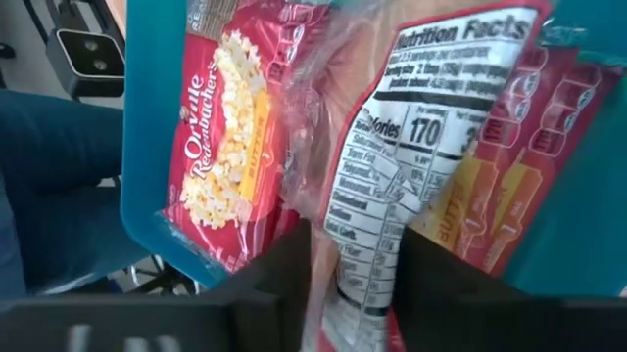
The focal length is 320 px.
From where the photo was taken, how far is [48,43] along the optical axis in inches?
9.69

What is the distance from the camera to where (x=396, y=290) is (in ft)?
0.30

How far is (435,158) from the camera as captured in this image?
0.255ft

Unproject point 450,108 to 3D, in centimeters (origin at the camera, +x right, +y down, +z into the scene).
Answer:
(3.2, -1.6, 7.5)

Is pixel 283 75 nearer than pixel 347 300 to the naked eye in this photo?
No

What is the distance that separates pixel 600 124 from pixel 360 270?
97 mm

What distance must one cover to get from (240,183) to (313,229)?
0.10 m

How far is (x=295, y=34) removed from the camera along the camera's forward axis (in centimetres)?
15.0

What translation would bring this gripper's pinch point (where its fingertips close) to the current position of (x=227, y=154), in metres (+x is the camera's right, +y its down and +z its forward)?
(-0.062, -0.032, 0.080)

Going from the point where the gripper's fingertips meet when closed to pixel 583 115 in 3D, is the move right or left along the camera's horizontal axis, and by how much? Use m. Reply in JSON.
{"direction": "right", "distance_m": 0.081}

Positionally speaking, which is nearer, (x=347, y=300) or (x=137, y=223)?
(x=347, y=300)

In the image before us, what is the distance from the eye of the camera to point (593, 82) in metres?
0.11

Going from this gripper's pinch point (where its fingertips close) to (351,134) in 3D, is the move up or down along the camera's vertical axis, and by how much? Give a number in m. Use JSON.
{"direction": "up", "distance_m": 0.030}

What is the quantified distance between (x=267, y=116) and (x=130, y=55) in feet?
0.32

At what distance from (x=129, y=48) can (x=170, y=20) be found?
1.19 inches

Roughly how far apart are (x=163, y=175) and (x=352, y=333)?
18.9 centimetres

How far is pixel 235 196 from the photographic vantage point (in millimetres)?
188

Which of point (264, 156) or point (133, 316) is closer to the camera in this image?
point (133, 316)

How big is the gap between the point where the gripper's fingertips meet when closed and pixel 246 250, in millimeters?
96

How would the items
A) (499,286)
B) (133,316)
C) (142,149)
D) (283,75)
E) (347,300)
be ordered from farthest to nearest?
(142,149) > (283,75) > (347,300) > (499,286) > (133,316)

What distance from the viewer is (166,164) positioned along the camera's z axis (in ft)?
0.75

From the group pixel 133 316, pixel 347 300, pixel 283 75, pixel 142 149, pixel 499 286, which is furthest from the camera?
pixel 142 149

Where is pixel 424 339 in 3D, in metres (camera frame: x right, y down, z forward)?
(0.026, 0.038, 0.074)

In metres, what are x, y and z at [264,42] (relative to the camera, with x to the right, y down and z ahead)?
(-0.025, -0.068, 0.160)

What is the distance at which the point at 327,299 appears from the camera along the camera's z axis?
3.69 inches

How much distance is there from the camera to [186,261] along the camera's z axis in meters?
0.21
